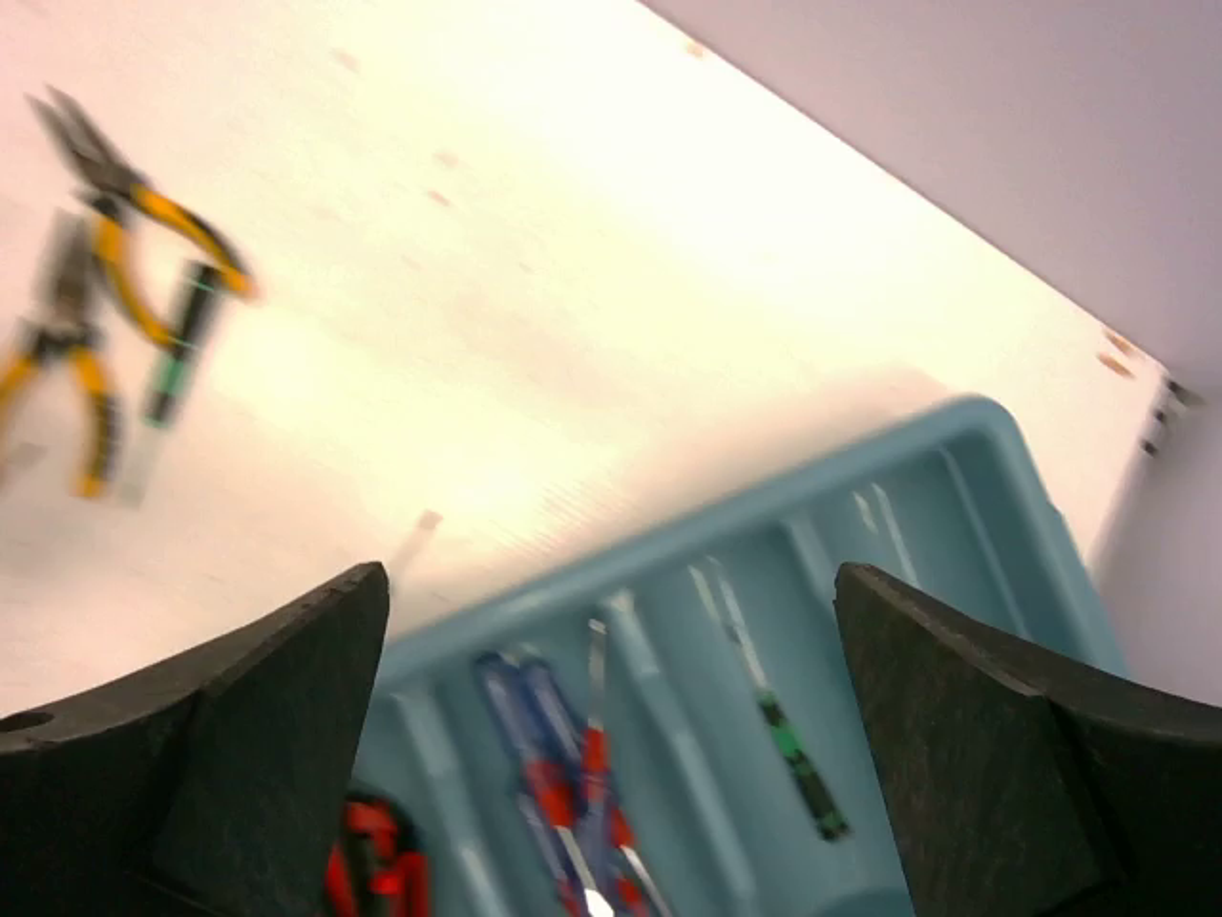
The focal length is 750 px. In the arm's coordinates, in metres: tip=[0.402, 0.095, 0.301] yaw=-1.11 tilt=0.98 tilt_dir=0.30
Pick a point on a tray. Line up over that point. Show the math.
Tray: pixel (936, 501)
Going straight down, the gripper lands at: (494, 563)
Offset right in the image ≈ 0.274 m
Offset up in the image ≈ 0.036 m
Image right, in the arm's axes = (cos(yaw), sin(yaw)) = (cos(-1.11), sin(-1.11)) = (0.445, -0.896)
Image up, in the arm's axes = (-sin(yaw), cos(yaw)) = (0.896, 0.445)
Move = offset right * image right + offset up * image up = 0.274 * (0.445, -0.896) + 0.036 * (0.896, 0.445) = (0.154, -0.229) m
Goal = tip + move = (0.402, 0.095) + (0.154, -0.229) = (0.556, -0.134) m
Length of the move = sqrt(0.154^2 + (-0.229)^2) = 0.276 m
Already lined up (within 0.02 m)? 0.276 >= 0.02, so no
